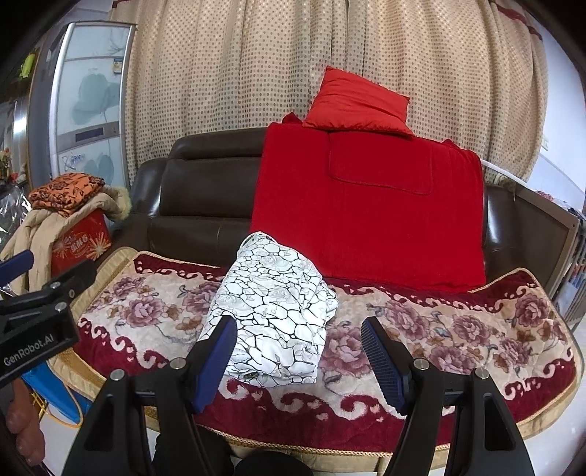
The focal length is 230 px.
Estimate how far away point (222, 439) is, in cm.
28.2
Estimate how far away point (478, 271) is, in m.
0.613
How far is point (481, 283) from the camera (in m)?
0.601
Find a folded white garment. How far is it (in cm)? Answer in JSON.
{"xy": [273, 315], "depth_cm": 38.8}
